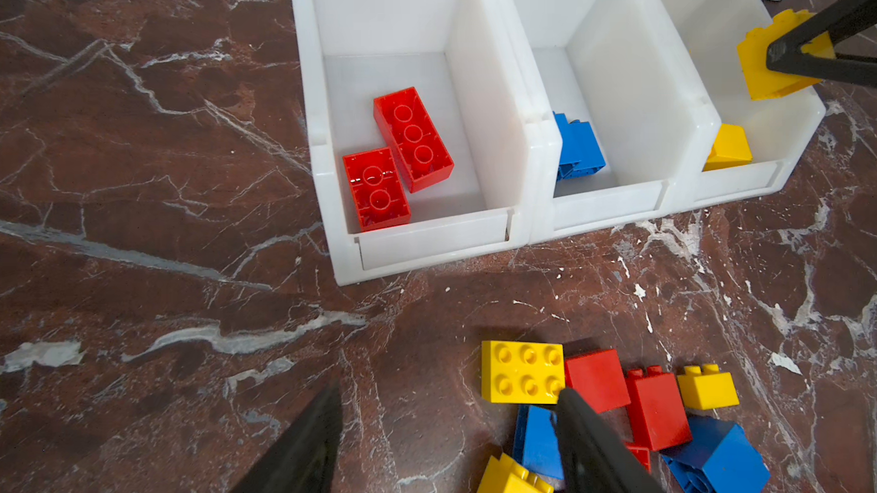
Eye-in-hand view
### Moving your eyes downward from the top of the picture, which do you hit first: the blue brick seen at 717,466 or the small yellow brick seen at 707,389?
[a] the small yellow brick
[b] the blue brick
[a] the small yellow brick

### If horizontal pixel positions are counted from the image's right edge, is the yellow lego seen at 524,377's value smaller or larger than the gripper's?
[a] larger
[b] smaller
[b] smaller

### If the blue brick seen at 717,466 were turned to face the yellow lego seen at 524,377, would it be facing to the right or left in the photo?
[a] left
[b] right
[a] left

